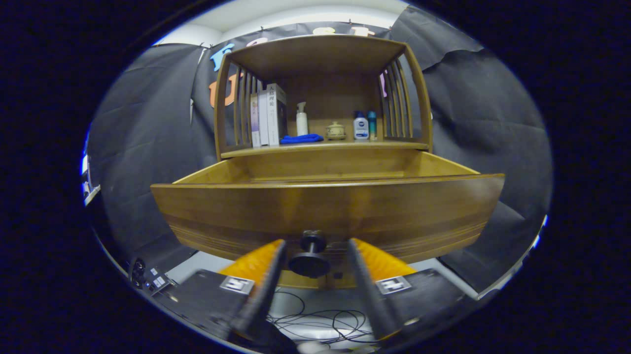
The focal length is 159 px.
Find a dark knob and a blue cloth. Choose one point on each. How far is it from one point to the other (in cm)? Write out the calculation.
Dark knob: at (311, 256), depth ≈ 11.1 cm
Blue cloth: at (301, 139), depth ≈ 53.7 cm
Gap in the image plane ≈ 23.7 cm
Depth gap = 53.7 − 11.1 = 42.6 cm
Distance = √(gap in the image plane² + depth gap²) = √(23.7² + 42.6²) = 48.7 cm
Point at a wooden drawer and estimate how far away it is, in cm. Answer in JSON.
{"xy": [325, 207], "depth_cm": 13.7}
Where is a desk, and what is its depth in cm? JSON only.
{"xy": [325, 146], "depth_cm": 33.9}
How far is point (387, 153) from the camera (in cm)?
38.9
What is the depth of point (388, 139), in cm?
57.6
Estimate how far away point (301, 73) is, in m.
0.524
